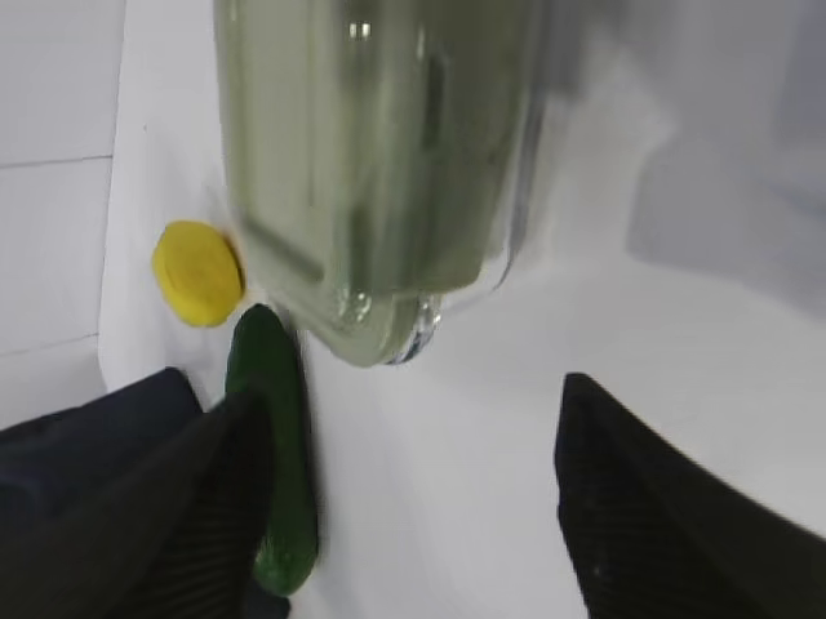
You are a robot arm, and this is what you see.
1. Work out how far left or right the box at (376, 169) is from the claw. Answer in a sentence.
Measured sideways from the fingers, the position of the box at (376, 169) is 6 millimeters to the left.
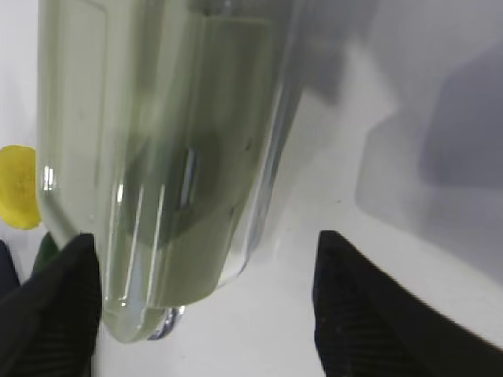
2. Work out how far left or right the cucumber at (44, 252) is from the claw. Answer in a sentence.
Measured sideways from the fingers, the position of the cucumber at (44, 252) is 103 millimeters to the left.
